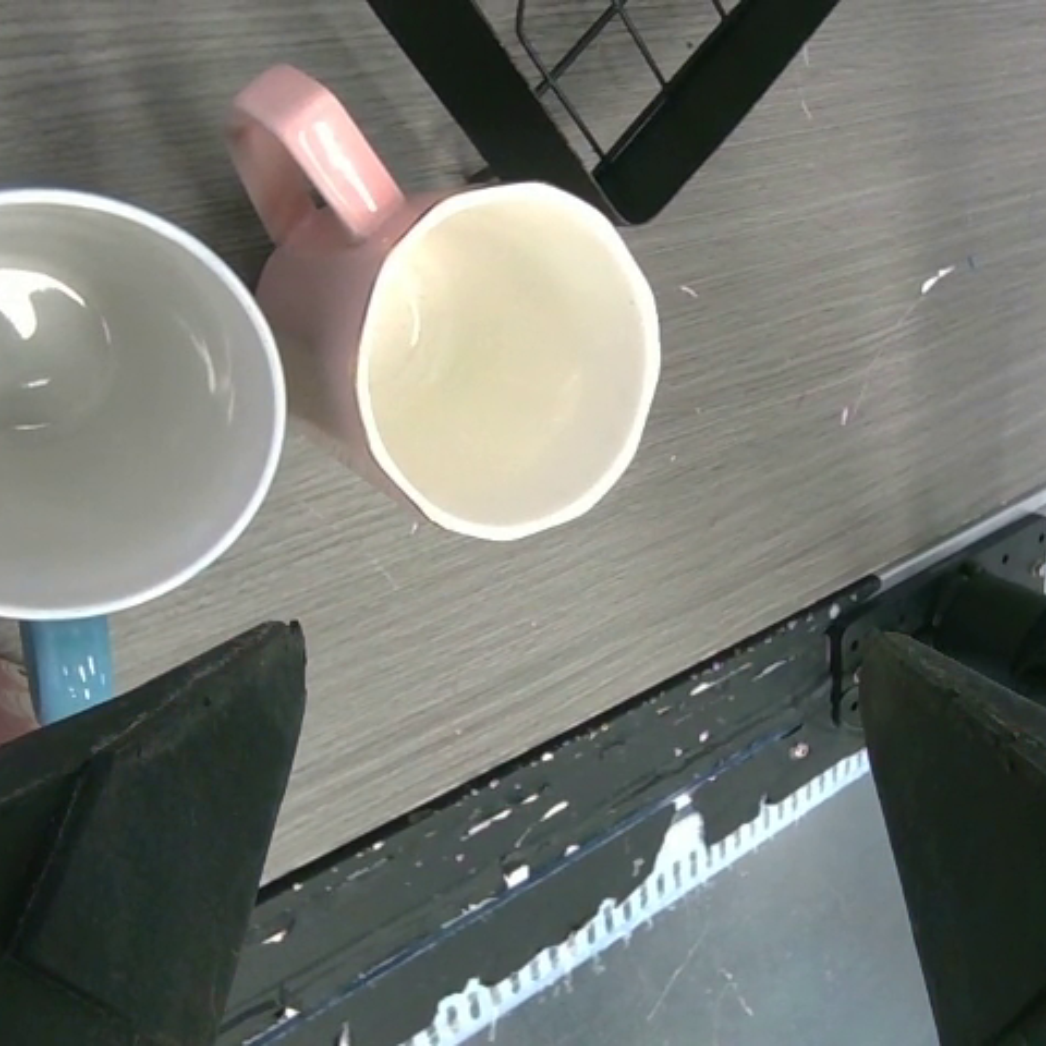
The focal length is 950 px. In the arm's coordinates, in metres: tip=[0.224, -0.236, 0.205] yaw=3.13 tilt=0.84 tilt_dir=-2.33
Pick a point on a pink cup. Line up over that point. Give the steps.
Pink cup: at (456, 303)
Spot straight below the gripper: (219, 444)
Offset right in the picture ~ 0.067 m
Offset up in the picture ~ 0.043 m
Picture right, in the arm's axes = (cos(yaw), sin(yaw)) = (cos(3.13), sin(3.13)) = (-1.000, 0.012)
Picture up, in the arm's axes = (-sin(yaw), cos(yaw)) = (-0.012, -1.000)
Move = offset right * picture right + offset up * picture up = 0.067 * (-1.000, 0.012) + 0.043 * (-0.012, -1.000) = (-0.068, -0.042) m
Goal = tip + move = (0.224, -0.236) + (-0.068, -0.042) = (0.156, -0.278) m
Length of the move = sqrt((-0.068)**2 + (-0.042)**2) = 0.080 m
Lined up before moving (within 0.02 m)? 0.080 >= 0.02, so no
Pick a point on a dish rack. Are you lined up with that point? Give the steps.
Dish rack: at (598, 114)
Spot straight below the gripper: (219, 444)
Offset right in the picture ~ 0.130 m
Offset up in the picture ~ 0.104 m
Picture right, in the arm's axes = (cos(yaw), sin(yaw)) = (cos(3.13), sin(3.13)) = (-1.000, 0.012)
Picture up, in the arm's axes = (-sin(yaw), cos(yaw)) = (-0.012, -1.000)
Move = offset right * picture right + offset up * picture up = 0.130 * (-1.000, 0.012) + 0.104 * (-0.012, -1.000) = (-0.131, -0.102) m
Goal = tip + move = (0.224, -0.236) + (-0.131, -0.102) = (0.093, -0.338) m
Length of the move = sqrt((-0.131)**2 + (-0.102)**2) = 0.166 m
Lined up (within 0.02 m)? 0.166 >= 0.02, so no
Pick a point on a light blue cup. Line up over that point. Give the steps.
Light blue cup: at (40, 391)
Spot straight below the gripper: (219, 444)
Offset right in the picture ~ -0.048 m
Offset up in the picture ~ 0.022 m
Picture right, in the arm's axes = (cos(yaw), sin(yaw)) = (cos(3.13), sin(3.13)) = (-1.000, 0.012)
Picture up, in the arm's axes = (-sin(yaw), cos(yaw)) = (-0.012, -1.000)
Move = offset right * picture right + offset up * picture up = -0.048 * (-1.000, 0.012) + 0.022 * (-0.012, -1.000) = (0.048, -0.023) m
Goal = tip + move = (0.224, -0.236) + (0.048, -0.023) = (0.272, -0.259) m
Length of the move = sqrt(0.048**2 + (-0.023)**2) = 0.053 m
Lined up before moving (within 0.02 m)? 0.053 >= 0.02, so no
